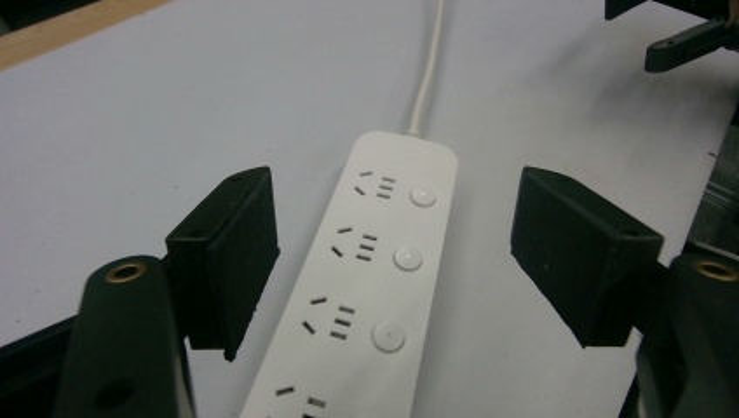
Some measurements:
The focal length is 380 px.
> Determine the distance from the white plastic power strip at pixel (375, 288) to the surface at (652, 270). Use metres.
~0.131 m
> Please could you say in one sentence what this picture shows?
The picture shows a white power strip lying on a pale surface between two dark gripper jaws.
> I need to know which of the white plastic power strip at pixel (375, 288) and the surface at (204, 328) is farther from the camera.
The white plastic power strip at pixel (375, 288)
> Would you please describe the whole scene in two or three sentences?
A white power strip with several sockets and round buttons lies on a pale surface, its white cord running away towards the top of the picture. Two dark gripper jaws reach in from the left and right, on either side of it. Part of another dark object shows in the upper right corner, and a wood-coloured edge is visible at the upper left.
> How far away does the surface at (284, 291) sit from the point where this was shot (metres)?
~0.220 m
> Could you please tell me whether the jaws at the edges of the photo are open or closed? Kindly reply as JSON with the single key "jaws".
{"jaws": "open"}
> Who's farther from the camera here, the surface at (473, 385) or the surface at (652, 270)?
The surface at (473, 385)
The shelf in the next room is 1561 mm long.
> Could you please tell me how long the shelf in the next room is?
The shelf in the next room is 1561 mm long.
